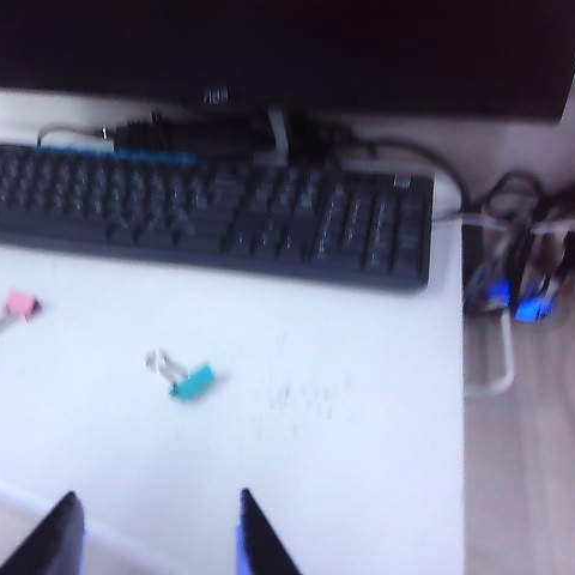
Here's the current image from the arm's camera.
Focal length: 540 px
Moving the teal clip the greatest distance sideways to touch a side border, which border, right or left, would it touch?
Right
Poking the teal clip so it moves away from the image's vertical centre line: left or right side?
Right
